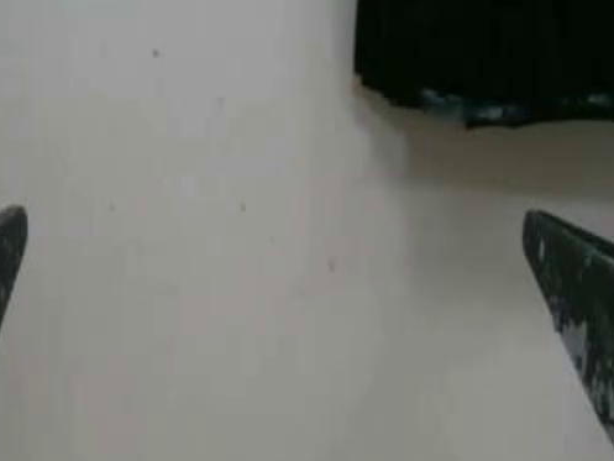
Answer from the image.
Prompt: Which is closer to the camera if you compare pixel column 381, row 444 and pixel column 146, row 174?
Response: Pixel column 146, row 174.

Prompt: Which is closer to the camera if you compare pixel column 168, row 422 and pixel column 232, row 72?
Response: Pixel column 232, row 72.

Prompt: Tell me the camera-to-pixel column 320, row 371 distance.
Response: Approximately 547 mm.

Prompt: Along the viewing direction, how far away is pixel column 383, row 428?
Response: 570 mm or so.

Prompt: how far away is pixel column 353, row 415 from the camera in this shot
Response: The camera is 563 mm from pixel column 353, row 415.

